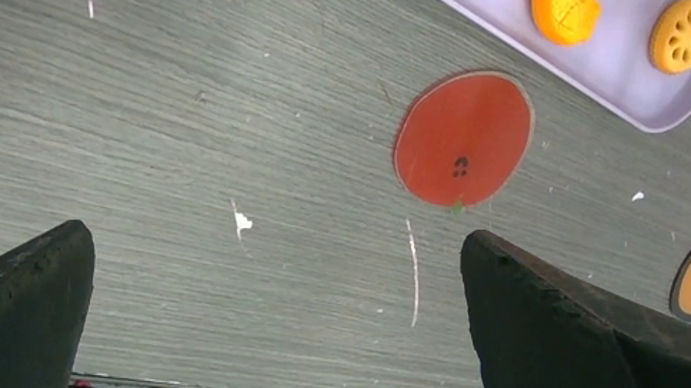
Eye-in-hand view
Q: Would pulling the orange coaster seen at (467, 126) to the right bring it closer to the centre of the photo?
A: no
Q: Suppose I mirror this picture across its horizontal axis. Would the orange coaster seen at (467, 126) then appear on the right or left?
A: right
